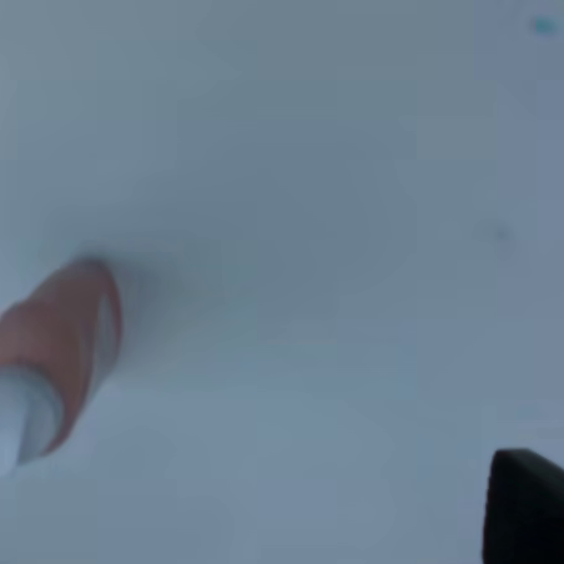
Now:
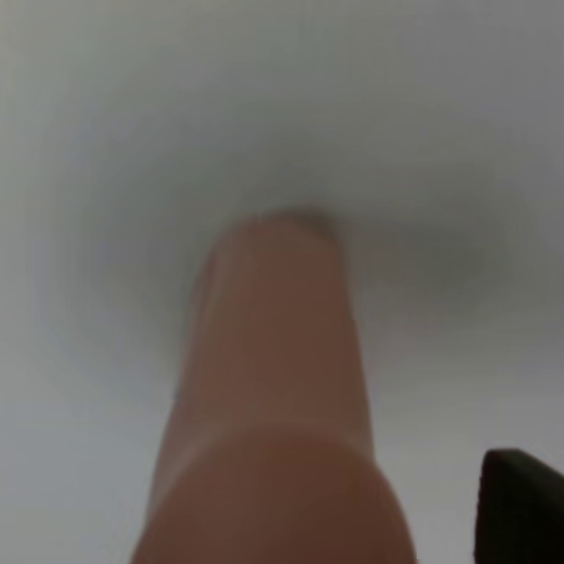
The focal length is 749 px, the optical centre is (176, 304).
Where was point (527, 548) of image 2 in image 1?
on the gripper
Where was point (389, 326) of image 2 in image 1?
[127, 337]
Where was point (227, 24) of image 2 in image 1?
[38, 209]
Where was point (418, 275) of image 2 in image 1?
[135, 312]
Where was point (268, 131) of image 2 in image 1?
[61, 251]
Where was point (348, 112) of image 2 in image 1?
[93, 242]
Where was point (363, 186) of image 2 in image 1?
[105, 273]
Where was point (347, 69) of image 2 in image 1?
[90, 224]
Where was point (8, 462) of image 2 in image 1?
out of view
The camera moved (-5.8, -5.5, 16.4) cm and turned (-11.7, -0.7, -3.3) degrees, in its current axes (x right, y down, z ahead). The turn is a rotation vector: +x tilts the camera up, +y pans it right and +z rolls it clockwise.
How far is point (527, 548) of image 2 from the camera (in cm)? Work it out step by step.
Match in image 1: it moves with the camera, so can't triangulate
Estimated depth: about 10.3 cm
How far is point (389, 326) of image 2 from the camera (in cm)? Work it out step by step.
Match in image 1: (127, 337)
Lens distortion: small
Corrected for the turn = (127, 337) rotated by (11.7, 0.7, 3.3) degrees = (138, 180)
Disparity in x = 138 - 389 = -251 px
Pixels from centre = 138 - 176 = -38 px
Depth = (focal length * move right - pixels from centre * move ahead) / disparity = (749 * (-5.8) - (-38) * 16.4) / (-251) = (-4344.2 - (-623.2)) / (-251) = -3721 / (-251) = 14.8 cm
